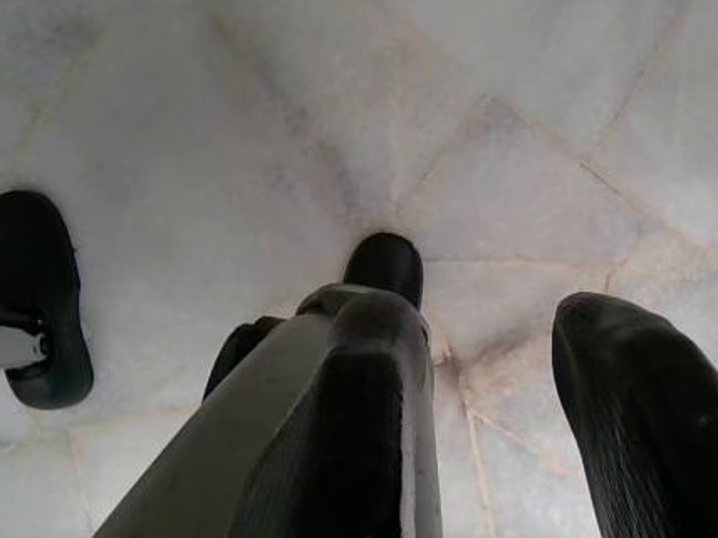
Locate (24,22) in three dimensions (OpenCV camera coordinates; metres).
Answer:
(-0.293, -0.217, 0.617)

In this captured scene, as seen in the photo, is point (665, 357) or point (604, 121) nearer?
point (665, 357)

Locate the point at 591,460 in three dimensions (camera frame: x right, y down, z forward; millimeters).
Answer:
(30, 25, 85)

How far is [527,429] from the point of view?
0.62 metres

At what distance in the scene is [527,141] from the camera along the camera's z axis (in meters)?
0.60

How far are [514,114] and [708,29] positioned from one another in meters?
0.19

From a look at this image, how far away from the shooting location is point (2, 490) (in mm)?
661

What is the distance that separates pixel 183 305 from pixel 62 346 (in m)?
0.11

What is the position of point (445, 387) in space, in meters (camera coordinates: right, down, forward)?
(0.080, 0.111, 0.621)

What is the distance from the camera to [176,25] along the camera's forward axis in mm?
607

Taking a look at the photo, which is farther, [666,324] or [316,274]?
[316,274]

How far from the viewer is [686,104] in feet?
1.92

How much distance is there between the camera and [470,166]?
0.60 metres

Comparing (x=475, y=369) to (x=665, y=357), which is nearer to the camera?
(x=665, y=357)

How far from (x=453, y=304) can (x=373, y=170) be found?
14.2 cm

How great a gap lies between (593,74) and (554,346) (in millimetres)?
553

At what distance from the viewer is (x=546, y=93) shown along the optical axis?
591 millimetres

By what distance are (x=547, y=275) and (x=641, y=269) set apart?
88 millimetres

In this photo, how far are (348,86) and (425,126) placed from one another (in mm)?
77

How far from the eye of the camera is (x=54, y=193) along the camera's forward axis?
24.75 inches

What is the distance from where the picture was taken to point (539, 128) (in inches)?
23.40
